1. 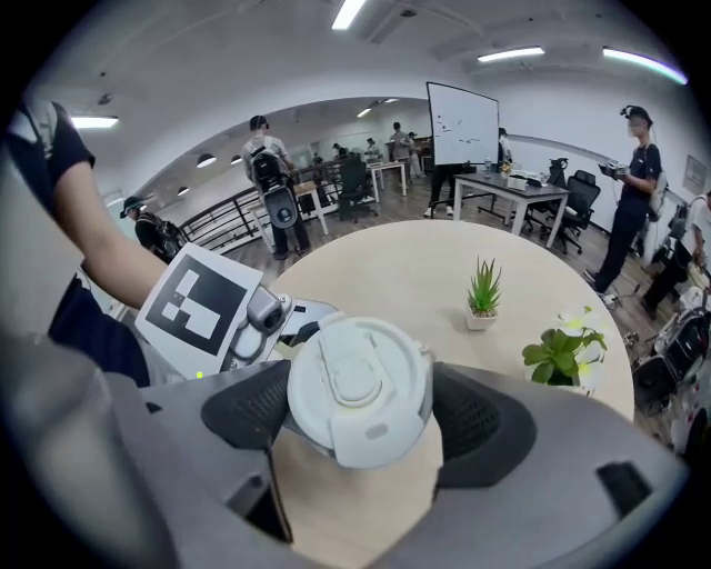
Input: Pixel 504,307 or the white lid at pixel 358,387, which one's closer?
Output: The white lid at pixel 358,387.
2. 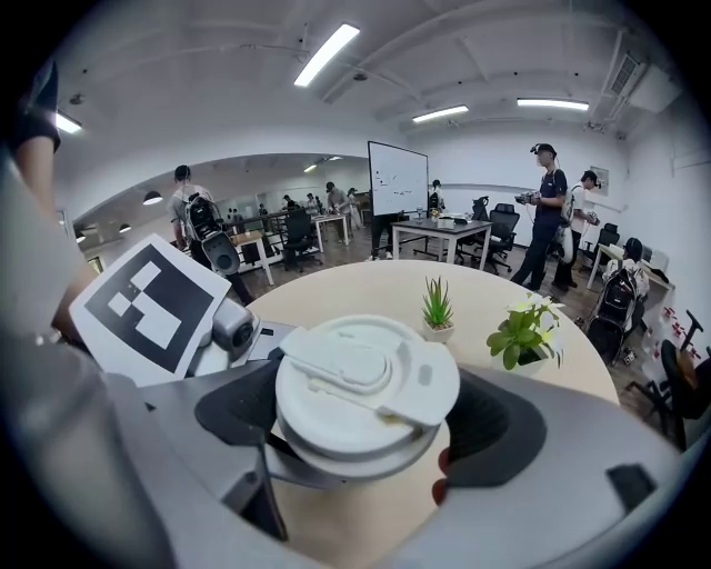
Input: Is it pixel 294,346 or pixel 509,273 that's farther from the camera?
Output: Pixel 509,273.
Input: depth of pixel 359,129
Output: 117.4 inches.
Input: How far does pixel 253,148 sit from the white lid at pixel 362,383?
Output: 141.4 inches.
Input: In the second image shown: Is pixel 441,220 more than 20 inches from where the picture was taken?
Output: Yes.
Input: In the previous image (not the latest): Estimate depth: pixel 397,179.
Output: 139.3 inches.
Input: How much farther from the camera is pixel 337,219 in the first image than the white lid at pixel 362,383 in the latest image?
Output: 113.4 inches.
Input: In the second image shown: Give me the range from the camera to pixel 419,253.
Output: 113.9 inches.
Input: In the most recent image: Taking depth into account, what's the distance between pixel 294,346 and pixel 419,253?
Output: 120.8 inches.
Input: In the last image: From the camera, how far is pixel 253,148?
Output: 83.3 inches.
